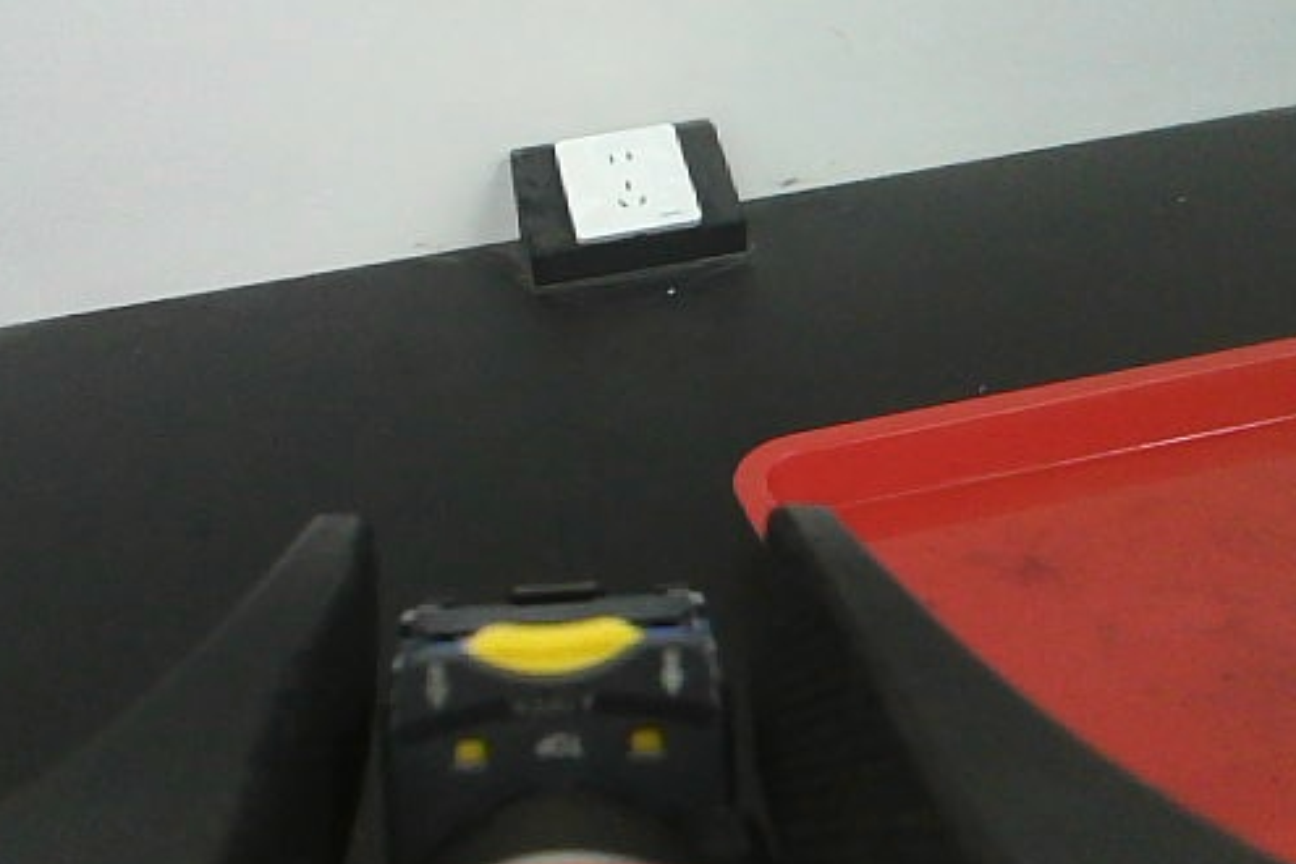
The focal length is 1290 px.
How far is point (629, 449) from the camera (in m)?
0.667
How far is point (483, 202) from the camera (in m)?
0.931
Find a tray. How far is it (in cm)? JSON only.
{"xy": [1189, 553], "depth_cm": 54.0}
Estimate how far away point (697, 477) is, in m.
0.634
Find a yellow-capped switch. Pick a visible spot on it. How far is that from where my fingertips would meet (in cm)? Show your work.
Where the fingertips would meet: at (579, 597), depth: about 12.0 cm
Yellow-capped switch: at (561, 648), depth: about 10.5 cm
Ahead = object depth - fingertip depth = 10.5 - 12.0 = -1.5 cm
Right of the fingertips: about -0.2 cm
Down from the fingertips: about 0.0 cm
Total distance = sqrt(ahead^2 + right^2 + down^2) = sqrt((-1.5)^2 + (-0.2)^2 + 0.0^2) = 1.5 cm
